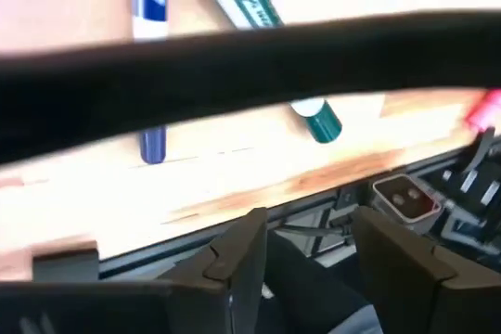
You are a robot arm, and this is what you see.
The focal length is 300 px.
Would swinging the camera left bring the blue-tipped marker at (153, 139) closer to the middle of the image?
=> yes
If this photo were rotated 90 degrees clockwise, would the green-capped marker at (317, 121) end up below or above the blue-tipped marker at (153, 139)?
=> below
